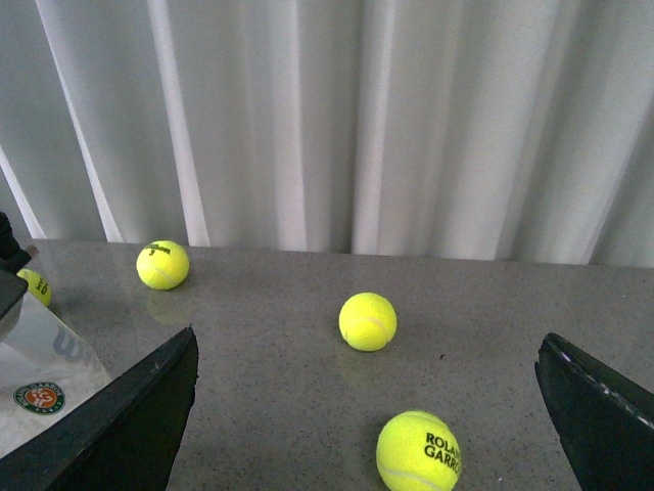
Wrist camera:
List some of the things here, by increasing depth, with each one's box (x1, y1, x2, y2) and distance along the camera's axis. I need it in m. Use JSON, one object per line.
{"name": "yellow tennis ball", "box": [376, 410, 462, 491], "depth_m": 0.306}
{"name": "yellow tennis ball", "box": [339, 293, 396, 352], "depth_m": 0.455}
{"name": "yellow tennis ball", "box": [17, 269, 51, 307], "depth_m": 0.508}
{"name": "yellow tennis ball", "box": [136, 240, 190, 289], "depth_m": 0.550}

